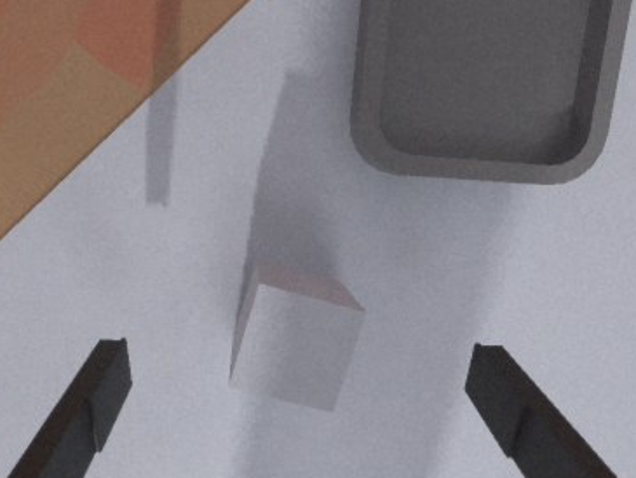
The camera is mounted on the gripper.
### Could you work out the full three-part move from my fingertips to the tray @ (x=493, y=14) in cm?
7.2 right; 10.7 up; 5.8 forward

### distance left right from fingers to pixel (x=509, y=281) in cm?
8.8 right

### Need to align with the cube: what's my horizontal and vertical correction in cm?
0.1 left; 1.0 up

### How far does the hand need to go straight ahead to be even with pixel (x=509, y=281) in cm? Just the number.
4.1

